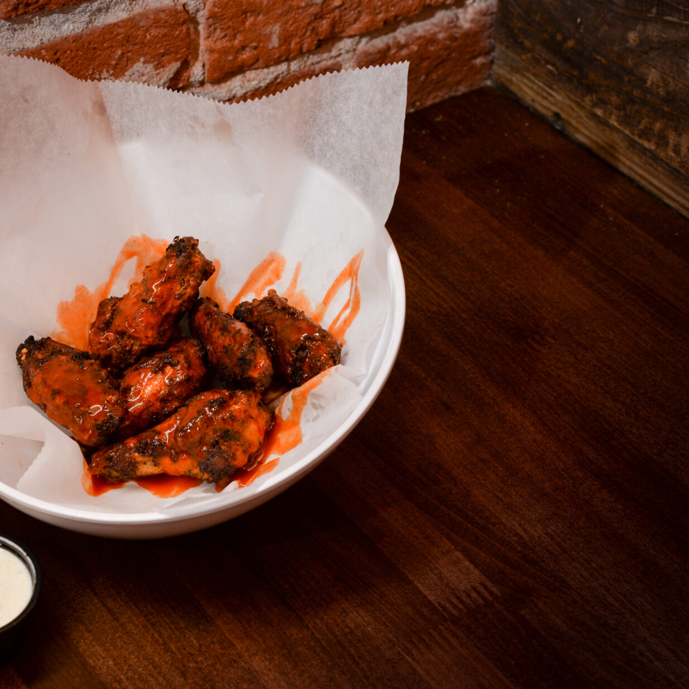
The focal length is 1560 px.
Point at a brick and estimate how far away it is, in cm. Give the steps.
Pixel: (128, 48)
Edge pixels: (20, 52), (191, 42)
Span in the image = sqrt((191 - 20)^2 + (52 - 42)^2) = 171 px
True span: about 9.2 cm
Distance = focal length * true span / span in the image = 1560 * 9.2 / 171 = 83.9 cm
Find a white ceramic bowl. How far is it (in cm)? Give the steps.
Pixel: (227, 500)
Edge pixels: (40, 519), (401, 342)
Span in the image = sqrt((401 - 40)^2 + (519 - 342)^2) = 402 px
True span: about 16.3 cm
Distance = focal length * true span / span in the image = 1560 * 16.3 / 402 = 63.3 cm
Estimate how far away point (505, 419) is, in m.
0.756
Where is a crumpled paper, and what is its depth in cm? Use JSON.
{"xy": [84, 209], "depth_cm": 75.8}
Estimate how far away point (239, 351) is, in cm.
70.6
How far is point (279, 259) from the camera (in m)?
0.764
